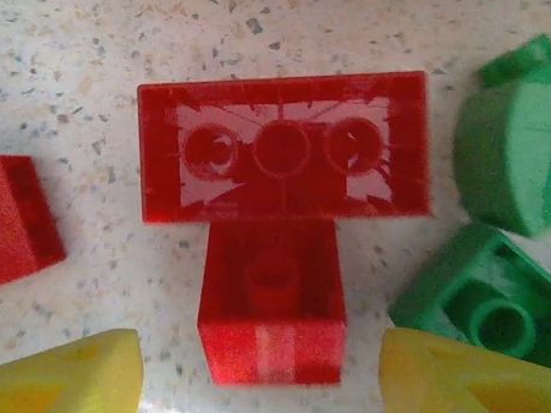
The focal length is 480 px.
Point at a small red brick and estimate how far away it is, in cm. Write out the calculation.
Pixel: (270, 304)
Endpoints: (199, 303), (343, 301)
Apparent span = √((343 − 199)² + (303 − 301)²) = 144 px
Real span ≈ 3.2 cm
Distance from the camera = focal length × real span ÷ apparent span = 480 × 3.2 ÷ 144 = 10.7 cm
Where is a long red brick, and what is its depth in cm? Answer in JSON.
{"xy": [282, 152], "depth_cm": 10.6}
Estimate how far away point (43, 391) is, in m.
0.07
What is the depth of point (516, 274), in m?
0.11
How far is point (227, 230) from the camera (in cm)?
12.1
